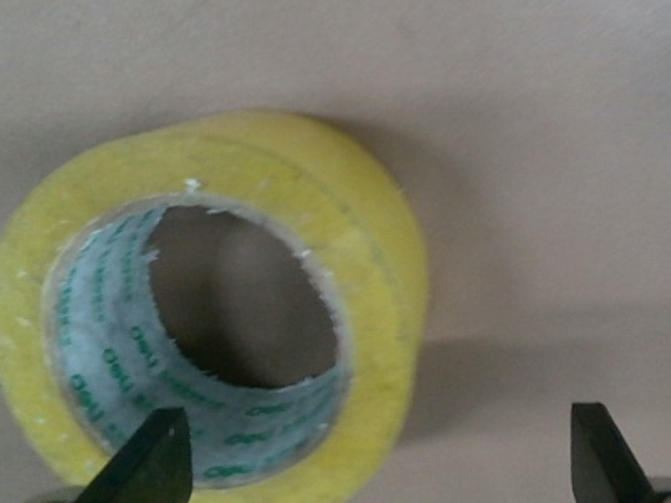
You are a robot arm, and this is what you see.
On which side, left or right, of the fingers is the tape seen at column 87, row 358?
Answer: For the tape seen at column 87, row 358, it's left.
